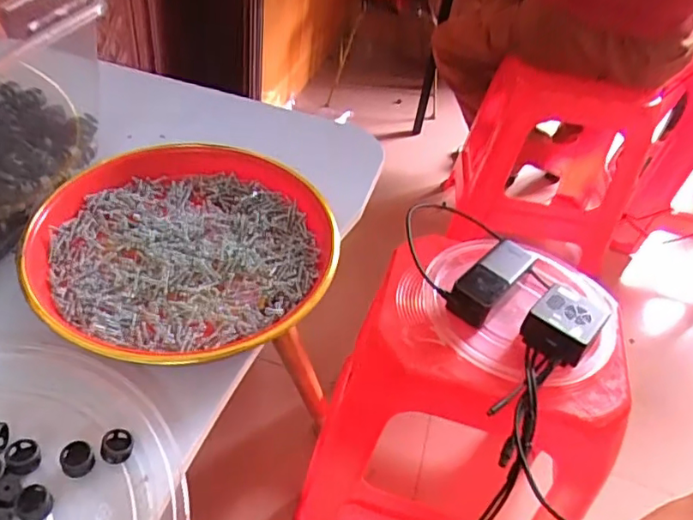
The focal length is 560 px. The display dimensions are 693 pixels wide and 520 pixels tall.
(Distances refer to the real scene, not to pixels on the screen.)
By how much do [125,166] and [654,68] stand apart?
1.247 meters

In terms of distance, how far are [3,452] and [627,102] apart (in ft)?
4.641

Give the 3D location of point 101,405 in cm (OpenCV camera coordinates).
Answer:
(-14.5, 8.6, 32.2)

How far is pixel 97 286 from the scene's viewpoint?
0.377 meters

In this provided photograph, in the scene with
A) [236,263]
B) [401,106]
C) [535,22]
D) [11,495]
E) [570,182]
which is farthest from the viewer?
[401,106]

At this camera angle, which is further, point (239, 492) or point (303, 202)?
point (239, 492)

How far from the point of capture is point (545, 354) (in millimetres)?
679

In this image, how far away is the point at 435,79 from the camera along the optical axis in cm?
206.2

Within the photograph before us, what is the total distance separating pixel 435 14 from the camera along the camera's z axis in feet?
7.135

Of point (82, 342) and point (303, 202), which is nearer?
point (82, 342)

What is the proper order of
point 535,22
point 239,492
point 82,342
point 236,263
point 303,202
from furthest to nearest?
point 535,22 > point 239,492 > point 303,202 > point 236,263 > point 82,342

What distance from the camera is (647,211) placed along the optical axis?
1.570 metres

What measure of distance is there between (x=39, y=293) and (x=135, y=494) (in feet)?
0.514

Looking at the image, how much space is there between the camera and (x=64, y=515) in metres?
0.281

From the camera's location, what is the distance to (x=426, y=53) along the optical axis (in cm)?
247.6

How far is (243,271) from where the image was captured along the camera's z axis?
405mm

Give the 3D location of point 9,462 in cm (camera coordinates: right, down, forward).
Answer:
(-17.8, 10.7, 28.3)

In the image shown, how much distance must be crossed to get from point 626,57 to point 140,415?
1315mm

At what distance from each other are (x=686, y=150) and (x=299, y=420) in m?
1.182

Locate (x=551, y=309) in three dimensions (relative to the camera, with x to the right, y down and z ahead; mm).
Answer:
(244, 59, 694)

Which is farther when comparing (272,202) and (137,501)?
(272,202)

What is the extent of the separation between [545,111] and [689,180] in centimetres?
53.5

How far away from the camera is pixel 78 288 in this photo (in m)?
0.373
